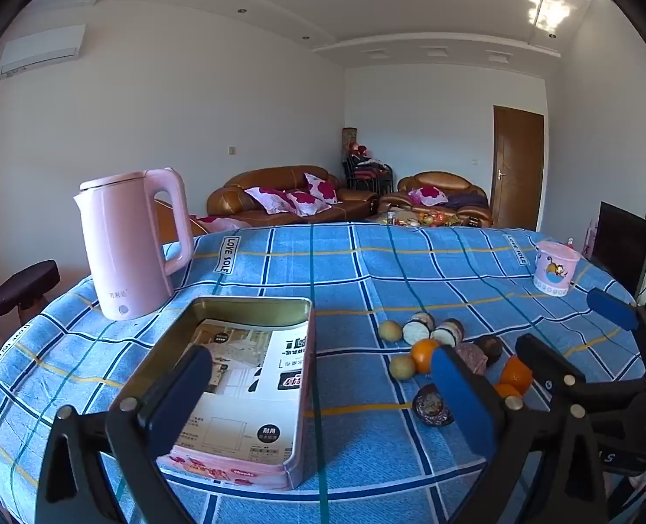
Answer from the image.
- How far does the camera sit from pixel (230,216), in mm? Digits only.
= 2282
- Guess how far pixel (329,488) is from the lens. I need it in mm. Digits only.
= 135
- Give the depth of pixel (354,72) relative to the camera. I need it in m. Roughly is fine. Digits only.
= 3.94
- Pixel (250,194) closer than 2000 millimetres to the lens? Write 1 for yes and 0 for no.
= 0
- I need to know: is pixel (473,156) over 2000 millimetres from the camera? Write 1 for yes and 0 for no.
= 1
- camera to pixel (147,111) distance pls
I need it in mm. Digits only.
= 1655
